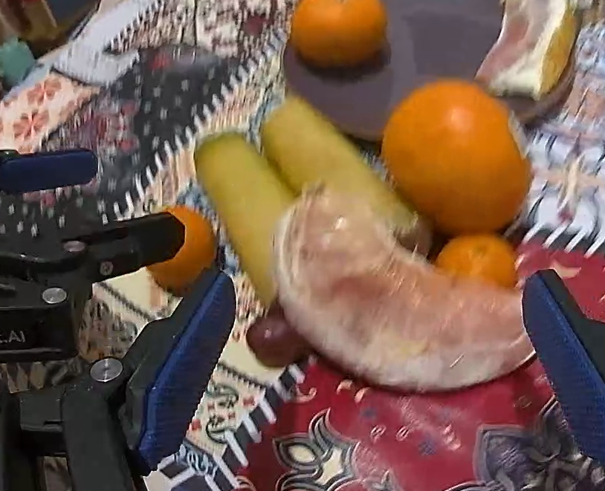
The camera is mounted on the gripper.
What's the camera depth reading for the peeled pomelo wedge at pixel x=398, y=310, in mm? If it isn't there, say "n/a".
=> About 153mm
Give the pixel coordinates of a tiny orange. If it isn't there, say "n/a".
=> x=476, y=261
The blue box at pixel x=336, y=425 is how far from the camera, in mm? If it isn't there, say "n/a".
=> n/a
